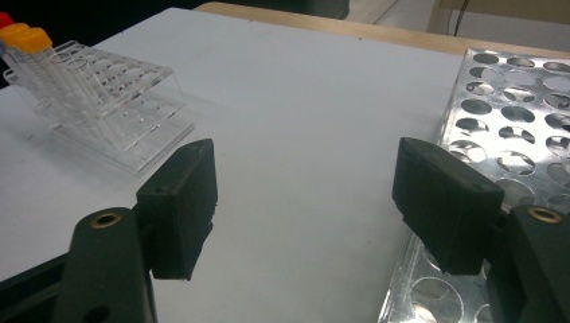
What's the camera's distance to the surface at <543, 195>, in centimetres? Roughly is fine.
The camera is 14 centimetres from the surface at <543, 195>.
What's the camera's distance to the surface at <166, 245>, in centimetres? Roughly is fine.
The camera is 7 centimetres from the surface at <166, 245>.
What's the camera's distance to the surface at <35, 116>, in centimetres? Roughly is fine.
The camera is 36 centimetres from the surface at <35, 116>.
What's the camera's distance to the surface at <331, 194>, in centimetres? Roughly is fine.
The camera is 24 centimetres from the surface at <331, 194>.
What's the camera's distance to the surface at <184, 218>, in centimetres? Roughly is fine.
The camera is 7 centimetres from the surface at <184, 218>.
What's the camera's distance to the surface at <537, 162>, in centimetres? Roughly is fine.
The camera is 16 centimetres from the surface at <537, 162>.
